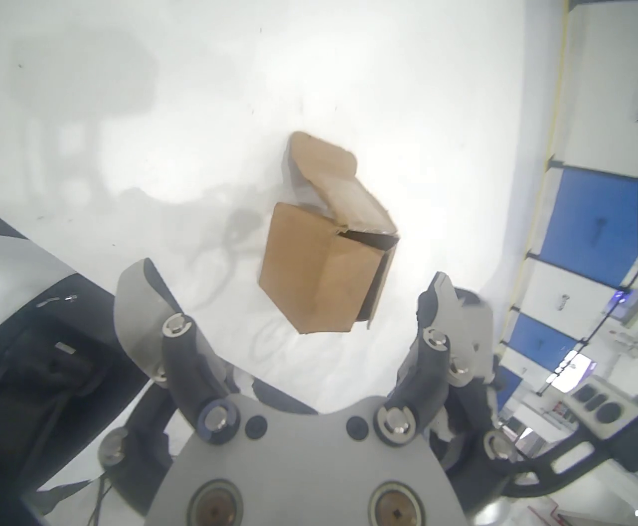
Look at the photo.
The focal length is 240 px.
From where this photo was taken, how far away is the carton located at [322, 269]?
Around 16.3 cm.
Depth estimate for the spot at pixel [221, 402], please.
Around 6.1 cm.
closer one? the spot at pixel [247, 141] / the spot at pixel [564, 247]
The spot at pixel [247, 141].
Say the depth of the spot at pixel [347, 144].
Around 22.6 cm.
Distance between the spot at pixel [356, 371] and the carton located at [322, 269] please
Around 34.7 cm.
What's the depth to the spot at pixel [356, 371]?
Around 43.8 cm.
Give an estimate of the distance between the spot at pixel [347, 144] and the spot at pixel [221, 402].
Around 23.0 cm.
